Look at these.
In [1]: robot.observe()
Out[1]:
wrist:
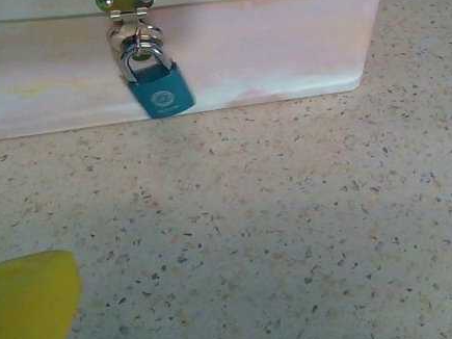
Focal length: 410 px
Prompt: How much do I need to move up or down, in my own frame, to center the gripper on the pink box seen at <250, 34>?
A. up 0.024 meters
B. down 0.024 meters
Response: A

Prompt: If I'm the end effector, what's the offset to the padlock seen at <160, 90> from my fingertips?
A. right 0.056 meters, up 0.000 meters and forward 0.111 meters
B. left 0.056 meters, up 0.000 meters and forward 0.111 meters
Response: B

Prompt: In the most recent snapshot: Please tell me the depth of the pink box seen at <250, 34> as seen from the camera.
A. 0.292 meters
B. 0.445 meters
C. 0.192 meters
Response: C

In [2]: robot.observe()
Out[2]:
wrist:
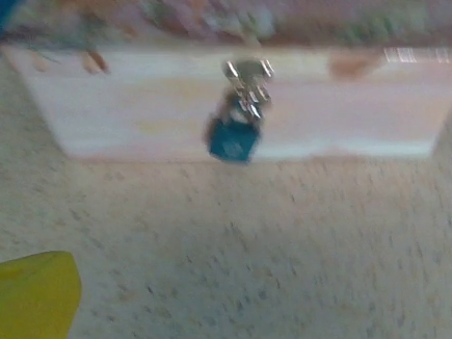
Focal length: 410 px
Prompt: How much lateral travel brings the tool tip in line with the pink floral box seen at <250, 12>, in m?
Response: Left 0.015 meters.

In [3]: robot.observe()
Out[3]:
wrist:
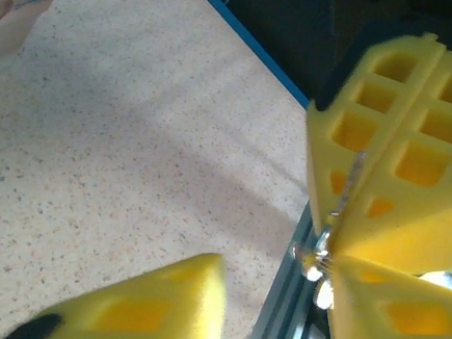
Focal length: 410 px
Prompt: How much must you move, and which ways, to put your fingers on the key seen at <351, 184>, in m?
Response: Right 0.018 meters, up 0.016 meters and forward 0.013 meters.

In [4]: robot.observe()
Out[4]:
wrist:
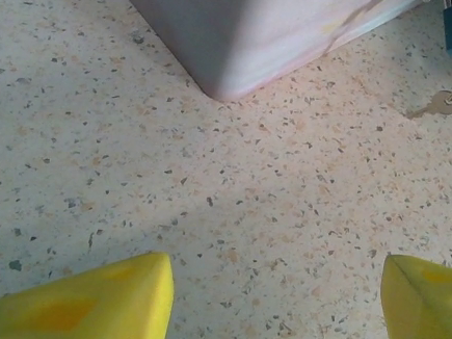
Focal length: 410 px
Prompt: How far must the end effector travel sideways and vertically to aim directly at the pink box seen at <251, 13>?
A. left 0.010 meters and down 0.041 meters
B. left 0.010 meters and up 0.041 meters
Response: B

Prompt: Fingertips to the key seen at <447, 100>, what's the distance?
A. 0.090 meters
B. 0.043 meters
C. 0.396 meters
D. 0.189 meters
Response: D

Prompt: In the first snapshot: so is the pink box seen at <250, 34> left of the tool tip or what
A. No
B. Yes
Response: B

